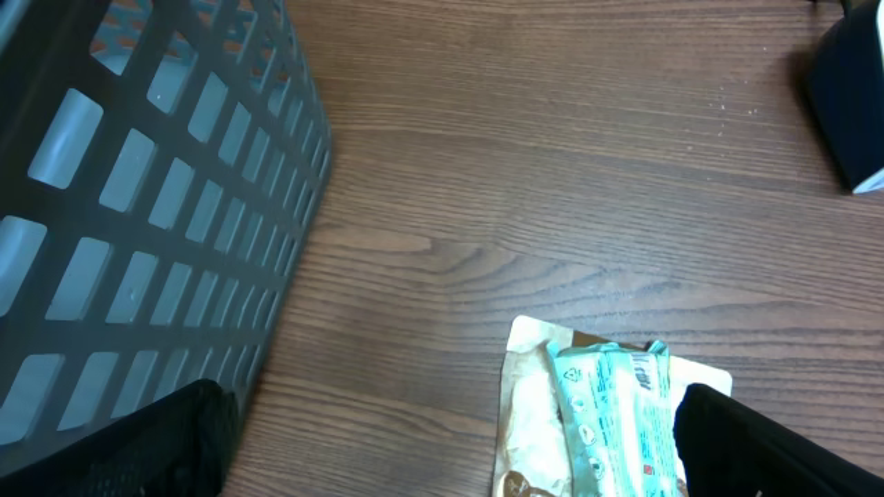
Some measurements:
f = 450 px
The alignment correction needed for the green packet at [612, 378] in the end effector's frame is 0.108 m to the right and 0.127 m down.
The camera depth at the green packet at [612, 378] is 0.285 m.
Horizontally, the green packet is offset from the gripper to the right.
